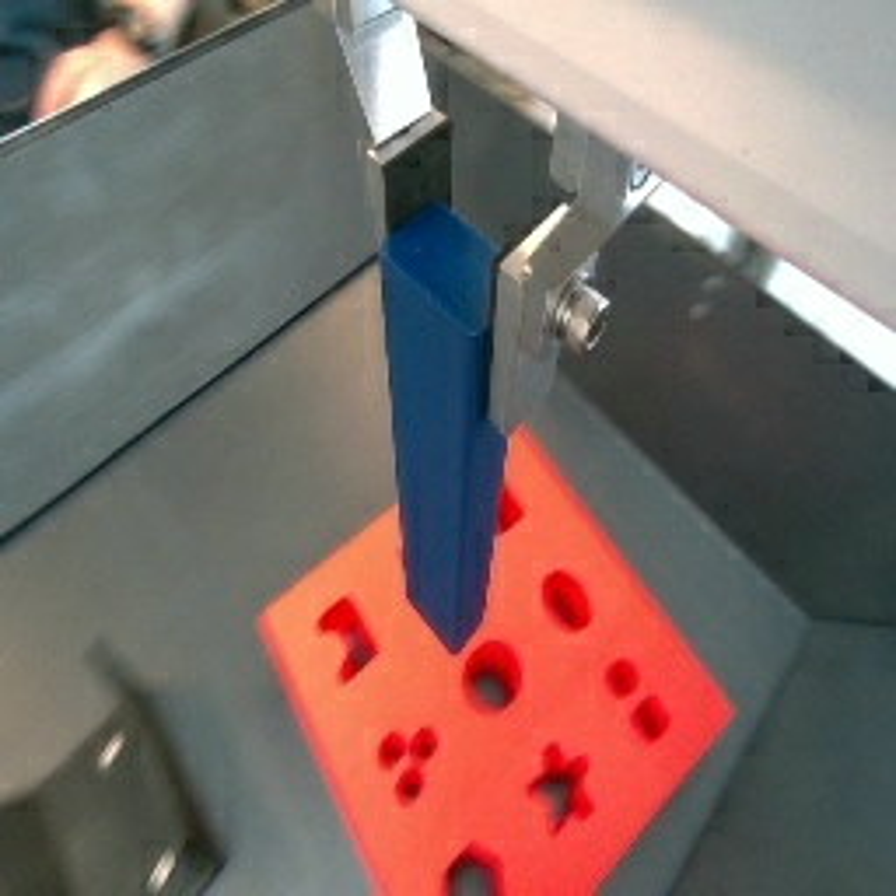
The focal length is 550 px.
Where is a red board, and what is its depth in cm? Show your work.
Position in the image: (530, 757)
Edges: (344, 809), (643, 589)
Apparent size = sqrt((643 - 344)^2 + (809 - 589)^2) = 371 px
Actual size ≈ 23.2 cm
Distance = focal length * actual size / apparent size = 550 * 23.2 / 371 = 34.4 cm
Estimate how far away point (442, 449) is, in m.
0.17
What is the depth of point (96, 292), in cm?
48.9
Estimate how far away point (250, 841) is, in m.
0.37
